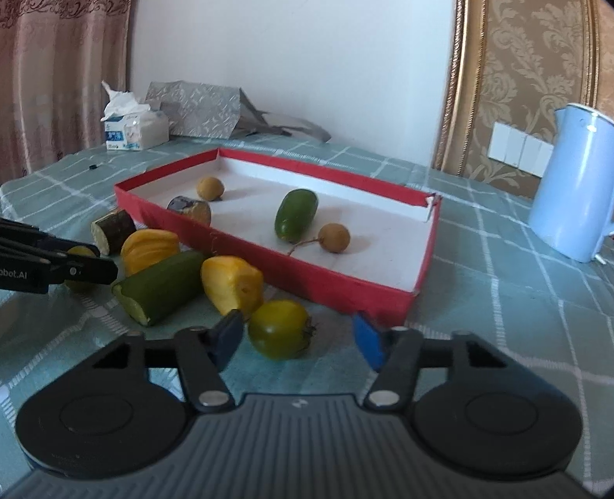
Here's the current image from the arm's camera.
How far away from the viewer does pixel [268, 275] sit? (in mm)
204 mm.
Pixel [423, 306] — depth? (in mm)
208 mm.
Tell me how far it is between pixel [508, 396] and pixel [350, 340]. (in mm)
130 mm.
